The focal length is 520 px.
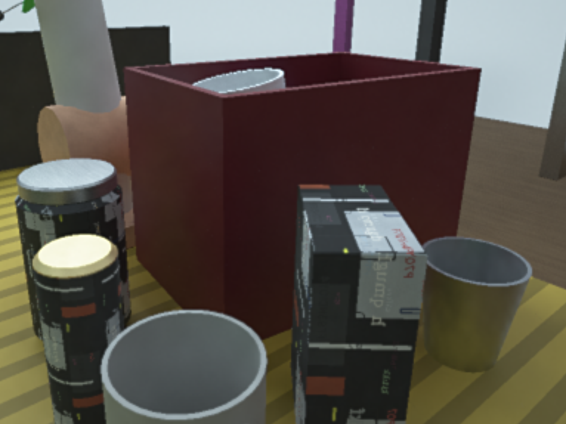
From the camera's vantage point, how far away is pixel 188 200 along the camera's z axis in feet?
1.449

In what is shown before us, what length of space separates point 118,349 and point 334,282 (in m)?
0.126

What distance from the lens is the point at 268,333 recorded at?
469 millimetres

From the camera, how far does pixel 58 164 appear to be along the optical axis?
435mm

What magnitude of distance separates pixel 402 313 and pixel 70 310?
19.5 cm

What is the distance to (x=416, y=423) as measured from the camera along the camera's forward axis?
1.287 feet

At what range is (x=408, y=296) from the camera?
29.2 centimetres

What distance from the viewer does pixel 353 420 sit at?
324 millimetres

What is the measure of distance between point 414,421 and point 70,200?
0.990 ft

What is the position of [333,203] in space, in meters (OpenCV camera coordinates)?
(0.032, -0.006, 0.344)

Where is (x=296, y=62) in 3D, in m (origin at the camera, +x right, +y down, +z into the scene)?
(0.016, -0.183, 0.625)

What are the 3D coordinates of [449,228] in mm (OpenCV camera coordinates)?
(179, 16, 587)

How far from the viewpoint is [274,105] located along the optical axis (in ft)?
1.277

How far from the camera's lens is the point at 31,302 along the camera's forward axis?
1.411ft

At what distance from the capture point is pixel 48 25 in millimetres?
543
